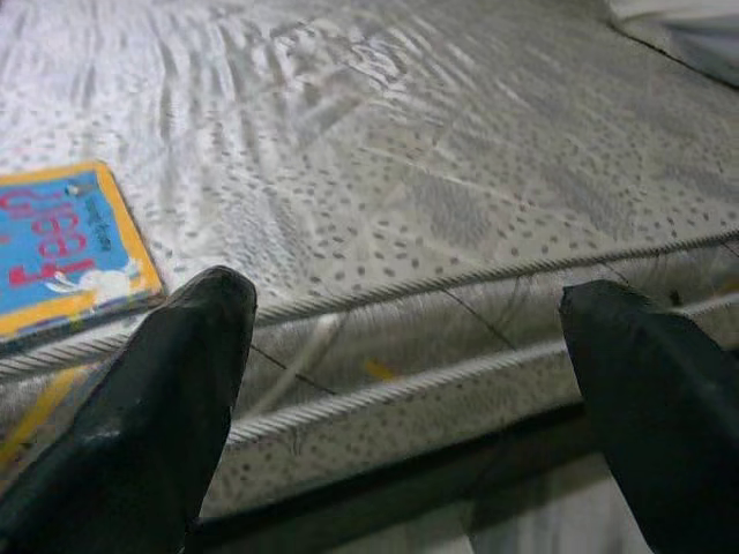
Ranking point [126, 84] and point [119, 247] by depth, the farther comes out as point [126, 84].
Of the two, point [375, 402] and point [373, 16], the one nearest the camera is point [375, 402].
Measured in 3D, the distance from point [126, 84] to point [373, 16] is forty-four centimetres.
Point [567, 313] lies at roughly ten centimetres from the camera.
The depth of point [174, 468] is six centimetres.
